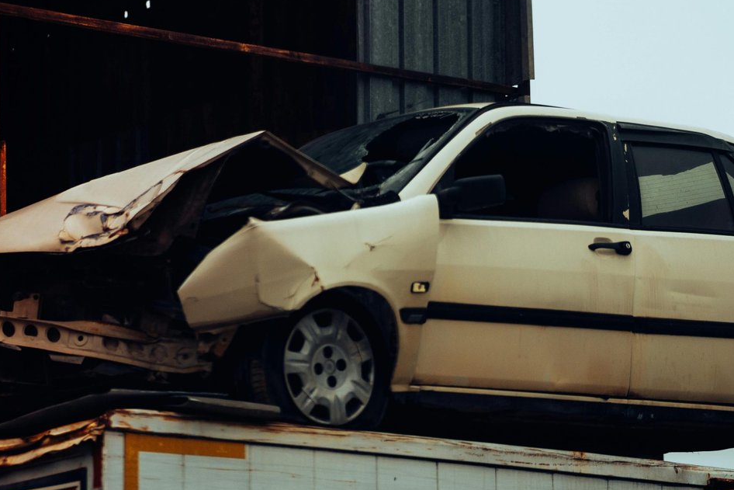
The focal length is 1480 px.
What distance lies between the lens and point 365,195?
6.33 m

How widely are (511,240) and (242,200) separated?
129 centimetres

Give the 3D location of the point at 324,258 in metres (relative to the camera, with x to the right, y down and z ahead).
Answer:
(-0.17, 0.05, 5.91)

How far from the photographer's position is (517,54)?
42.1 ft

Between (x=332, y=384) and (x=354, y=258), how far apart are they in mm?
529

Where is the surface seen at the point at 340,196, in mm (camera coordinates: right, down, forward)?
(-111, -204, 6171)

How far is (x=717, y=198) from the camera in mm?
7460

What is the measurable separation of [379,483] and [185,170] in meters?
1.41

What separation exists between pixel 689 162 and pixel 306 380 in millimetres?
2582

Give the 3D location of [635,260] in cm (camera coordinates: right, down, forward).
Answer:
(127, 7, 695)

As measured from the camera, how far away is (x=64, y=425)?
525 cm

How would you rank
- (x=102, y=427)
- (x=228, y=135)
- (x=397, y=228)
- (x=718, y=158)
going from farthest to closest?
(x=228, y=135)
(x=718, y=158)
(x=397, y=228)
(x=102, y=427)

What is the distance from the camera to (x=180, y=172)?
18.7 ft

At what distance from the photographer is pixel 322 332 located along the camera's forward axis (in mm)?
6089

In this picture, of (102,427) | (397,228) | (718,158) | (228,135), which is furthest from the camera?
(228,135)

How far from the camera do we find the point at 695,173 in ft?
24.5

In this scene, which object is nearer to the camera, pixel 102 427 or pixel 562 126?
pixel 102 427

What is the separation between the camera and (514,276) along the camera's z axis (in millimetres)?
6609

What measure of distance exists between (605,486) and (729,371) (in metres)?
1.18

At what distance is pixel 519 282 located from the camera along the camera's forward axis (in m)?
6.62

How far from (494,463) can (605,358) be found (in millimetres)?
1071

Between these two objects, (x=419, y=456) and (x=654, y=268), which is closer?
(x=419, y=456)

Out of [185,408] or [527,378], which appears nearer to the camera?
[185,408]
